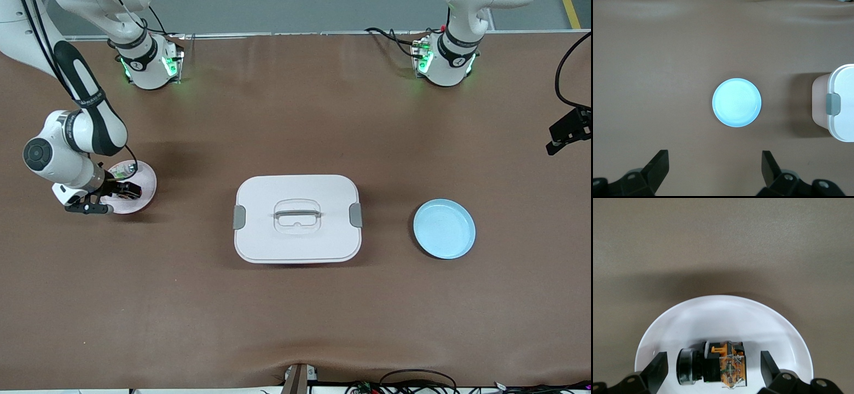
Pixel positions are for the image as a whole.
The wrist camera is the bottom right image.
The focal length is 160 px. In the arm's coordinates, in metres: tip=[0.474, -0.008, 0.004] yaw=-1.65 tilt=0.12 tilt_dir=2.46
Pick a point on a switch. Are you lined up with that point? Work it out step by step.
Switch: pixel (712, 366)
Spot straight below the gripper: (714, 353)
Error right in the image ≈ 0.000 m
Error up in the image ≈ -0.002 m
Image right, in the arm's axes = (cos(yaw), sin(yaw)) = (cos(-1.65), sin(-1.65)) = (-0.079, -0.997)
Image up, in the arm's axes = (-sin(yaw), cos(yaw)) = (0.997, -0.079)
Move = error right * image right + error up * image up = 0.000 * (-0.079, -0.997) + (-0.002) * (0.997, -0.079) = (-0.002, 0.000) m
New position = tip + move = (0.474, -0.008) + (-0.002, 0.000) = (0.472, -0.008) m
Distance to move = sqrt((-0.002)^2 + 0.000^2) = 0.002 m
Lined up (within 0.02 m)? 0.002 < 0.02, so yes
